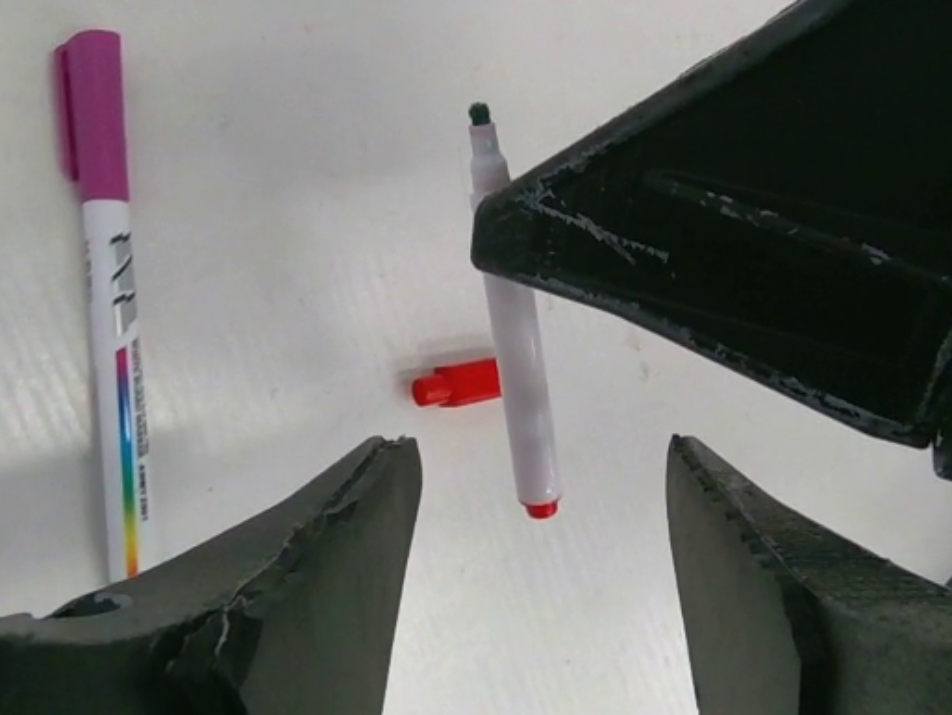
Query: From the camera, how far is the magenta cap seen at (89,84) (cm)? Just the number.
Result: 19
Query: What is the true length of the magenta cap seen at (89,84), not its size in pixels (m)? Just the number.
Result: 0.04
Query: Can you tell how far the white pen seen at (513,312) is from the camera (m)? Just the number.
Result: 0.16
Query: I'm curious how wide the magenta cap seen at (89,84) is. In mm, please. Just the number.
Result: 15
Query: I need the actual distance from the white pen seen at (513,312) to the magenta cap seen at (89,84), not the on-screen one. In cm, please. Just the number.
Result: 12
